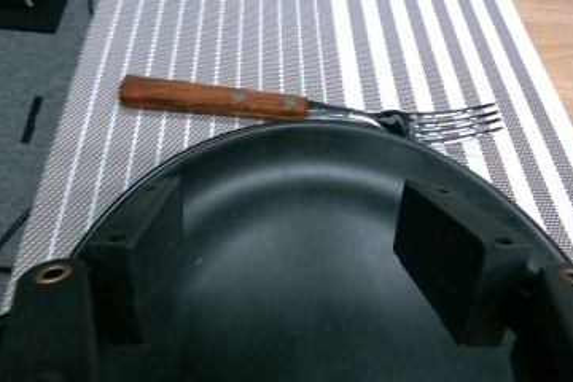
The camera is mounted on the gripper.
Need the reddish-brown handle's length. Give it in cm.
=> 9.8 cm
3 cm wide hole, the reddish-brown handle pass or not
Answer yes or no.
=> Yes
Which is nearer to the camera, would you say: the striped placemat or the reddish-brown handle?
=> The reddish-brown handle
